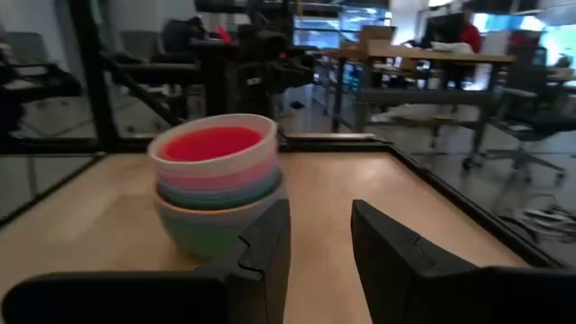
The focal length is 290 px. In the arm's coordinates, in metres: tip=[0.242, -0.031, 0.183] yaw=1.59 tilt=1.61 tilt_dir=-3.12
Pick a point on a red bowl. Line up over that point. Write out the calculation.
Red bowl: at (212, 142)
Spot straight below the gripper: below the picture
Offset right in the picture ≈ -0.120 m
Offset up in the picture ≈ 0.298 m
Picture right, in the arm's axes = (cos(yaw), sin(yaw)) = (cos(1.59), sin(1.59)) = (-0.019, 1.000)
Picture up, in the arm's axes = (-sin(yaw), cos(yaw)) = (-1.000, -0.019)
Move = offset right × picture right + offset up × picture up = -0.120 × (-0.019, 1.000) + 0.298 × (-1.000, -0.019) = (-0.296, -0.126) m
New position = tip + move = (0.242, -0.031) + (-0.296, -0.126) = (-0.054, -0.157) m
Length of the move = √((-0.296)² + (-0.126)²) = 0.322 m
Lined up before moving (within 0.02 m)? 0.322 ≥ 0.02, so no
